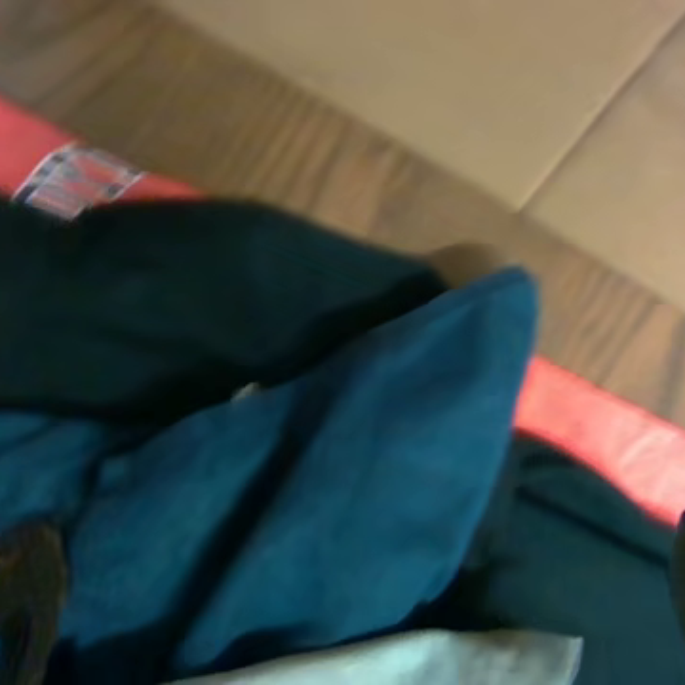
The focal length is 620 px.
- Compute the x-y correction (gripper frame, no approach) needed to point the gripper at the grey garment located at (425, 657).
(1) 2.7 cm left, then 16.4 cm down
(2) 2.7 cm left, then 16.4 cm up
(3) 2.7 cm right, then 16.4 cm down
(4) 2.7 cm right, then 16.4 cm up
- (3)
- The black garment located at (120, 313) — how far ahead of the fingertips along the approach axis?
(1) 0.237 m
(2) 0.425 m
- (1)
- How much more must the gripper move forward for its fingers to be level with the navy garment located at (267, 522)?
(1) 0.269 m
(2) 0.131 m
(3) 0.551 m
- (2)
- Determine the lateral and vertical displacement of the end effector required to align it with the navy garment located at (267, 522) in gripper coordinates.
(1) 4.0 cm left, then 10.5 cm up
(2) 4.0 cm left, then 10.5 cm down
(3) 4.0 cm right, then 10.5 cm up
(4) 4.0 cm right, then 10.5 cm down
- (2)
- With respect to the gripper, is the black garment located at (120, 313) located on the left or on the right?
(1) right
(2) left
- (2)
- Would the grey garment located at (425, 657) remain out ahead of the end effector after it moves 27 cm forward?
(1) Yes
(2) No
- (2)
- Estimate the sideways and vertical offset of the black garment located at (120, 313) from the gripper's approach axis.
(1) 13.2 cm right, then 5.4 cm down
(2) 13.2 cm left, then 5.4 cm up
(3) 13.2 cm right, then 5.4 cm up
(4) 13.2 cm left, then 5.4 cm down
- (4)
